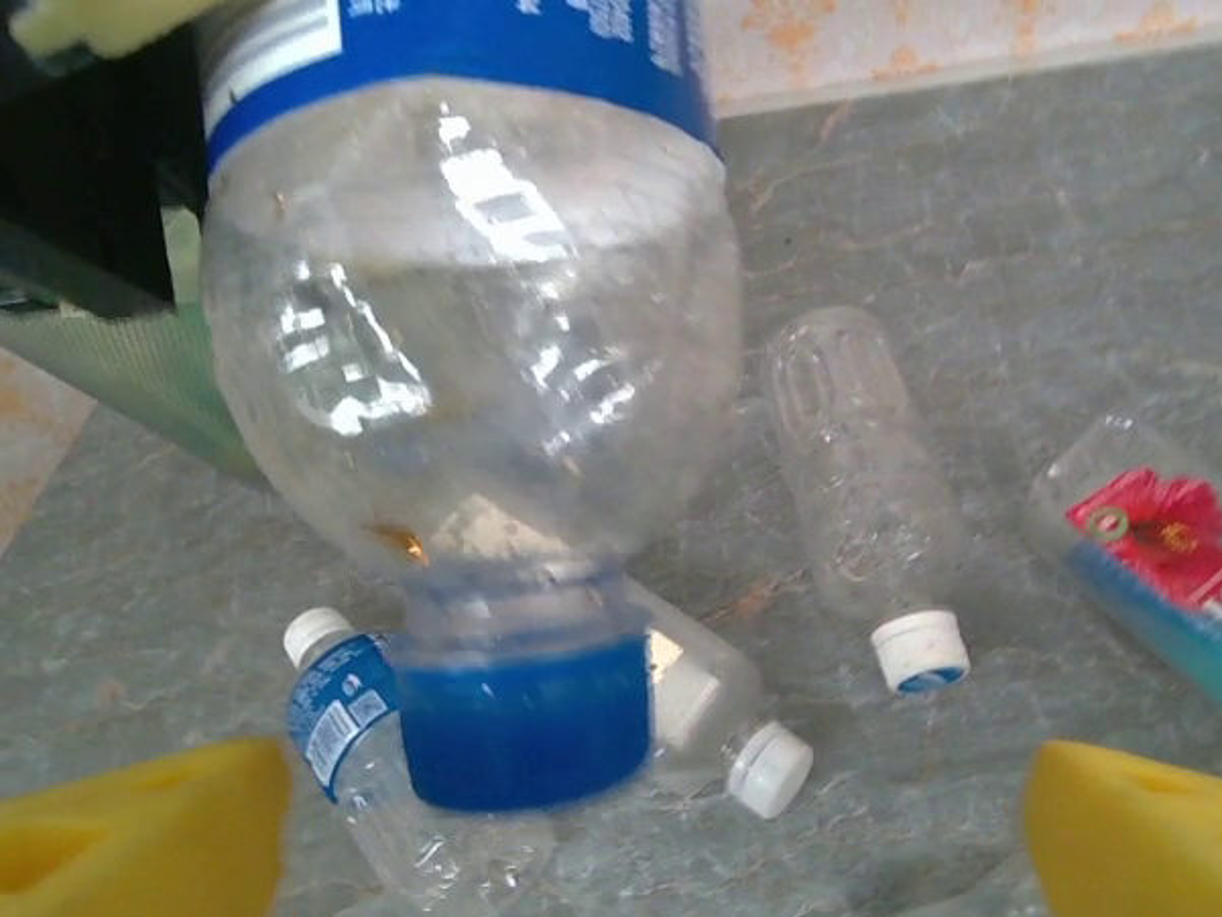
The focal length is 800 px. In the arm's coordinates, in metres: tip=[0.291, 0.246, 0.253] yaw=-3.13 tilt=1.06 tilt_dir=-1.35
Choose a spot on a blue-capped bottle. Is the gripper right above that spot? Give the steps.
Blue-capped bottle: at (472, 269)
Going straight down, the gripper lands at: (889, 914)
Error right in the image ≈ -0.006 m
Error up in the image ≈ 0.046 m
Image right, in the arm's axes = (cos(yaw), sin(yaw)) = (cos(-3.13), sin(-3.13)) = (-1.000, -0.012)
Image up, in the arm's axes = (-sin(yaw), cos(yaw)) = (0.012, -1.000)
Move = error right × image right + error up × image up = -0.006 × (-1.000, -0.012) + 0.046 × (0.012, -1.000) = (0.007, -0.046) m
Goal = tip + move = (0.291, 0.246) + (0.007, -0.046) = (0.298, 0.200) m
Length of the move = √(0.007² + (-0.046)²) = 0.047 m
Lined up (within 0.02 m)? 0.047 ≥ 0.02, so no
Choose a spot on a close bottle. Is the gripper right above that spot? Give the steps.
Close bottle: at (458, 869)
Going straight down, the gripper lands at: (889, 914)
Error right in the image ≈ -0.171 m
Error up in the image ≈ 0.020 m
Image right, in the arm's axes = (cos(yaw), sin(yaw)) = (cos(-3.13), sin(-3.13)) = (-1.000, -0.012)
Image up, in the arm's axes = (-sin(yaw), cos(yaw)) = (0.012, -1.000)
Move = error right × image right + error up × image up = -0.171 × (-1.000, -0.012) + 0.020 × (0.012, -1.000) = (0.171, -0.018) m
Goal = tip + move = (0.291, 0.246) + (0.171, -0.018) = (0.462, 0.228) m
Length of the move = √(0.171² + (-0.018)²) = 0.172 m
Lined up (within 0.02 m)? 0.172 ≥ 0.02, so no
